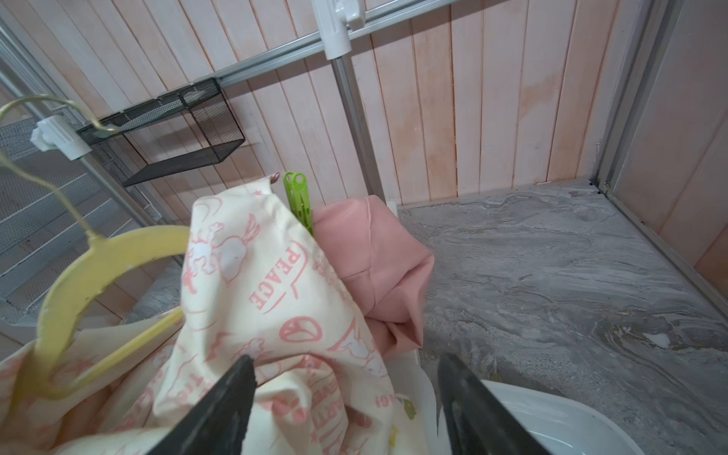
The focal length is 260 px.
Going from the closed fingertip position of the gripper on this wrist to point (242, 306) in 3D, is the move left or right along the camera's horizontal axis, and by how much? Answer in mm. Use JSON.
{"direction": "left", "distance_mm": 73}

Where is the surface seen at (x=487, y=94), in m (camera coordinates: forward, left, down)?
(0.495, -0.271, -0.237)

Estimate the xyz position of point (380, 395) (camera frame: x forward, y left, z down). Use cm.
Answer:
(20.5, -2.5, 12.9)

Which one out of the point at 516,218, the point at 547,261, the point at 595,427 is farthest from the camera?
the point at 516,218

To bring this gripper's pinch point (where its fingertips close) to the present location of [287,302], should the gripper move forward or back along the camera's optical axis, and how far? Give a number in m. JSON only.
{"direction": "forward", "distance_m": 0.081}

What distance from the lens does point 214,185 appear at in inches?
29.38

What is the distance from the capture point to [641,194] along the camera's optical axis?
0.483 metres

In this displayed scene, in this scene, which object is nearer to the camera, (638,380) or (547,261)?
(638,380)

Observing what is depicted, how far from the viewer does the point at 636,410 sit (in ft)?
0.901

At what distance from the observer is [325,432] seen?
18.5 cm

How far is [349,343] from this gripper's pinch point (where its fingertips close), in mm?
98

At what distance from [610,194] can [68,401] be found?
32.19 inches

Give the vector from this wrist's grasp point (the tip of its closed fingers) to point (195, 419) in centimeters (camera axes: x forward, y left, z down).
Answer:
(-3.0, 4.0, -0.4)

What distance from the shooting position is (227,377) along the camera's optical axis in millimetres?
80

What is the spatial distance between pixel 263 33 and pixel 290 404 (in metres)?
0.613

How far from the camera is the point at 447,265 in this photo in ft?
1.562

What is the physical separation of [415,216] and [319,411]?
19.00 inches

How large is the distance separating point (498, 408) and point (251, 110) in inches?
26.15

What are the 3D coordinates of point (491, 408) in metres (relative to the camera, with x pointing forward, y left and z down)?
(0.066, -0.037, 0.045)

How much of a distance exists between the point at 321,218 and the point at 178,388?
0.153 m

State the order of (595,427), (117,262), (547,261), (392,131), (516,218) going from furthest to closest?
1. (392,131)
2. (516,218)
3. (547,261)
4. (595,427)
5. (117,262)

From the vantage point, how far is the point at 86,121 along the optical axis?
0.670 metres

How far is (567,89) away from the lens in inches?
18.39

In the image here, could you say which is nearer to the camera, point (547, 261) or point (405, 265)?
point (405, 265)

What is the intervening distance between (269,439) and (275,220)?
12.2 centimetres

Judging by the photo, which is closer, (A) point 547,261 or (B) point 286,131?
(A) point 547,261

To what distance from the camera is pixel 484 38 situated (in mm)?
452
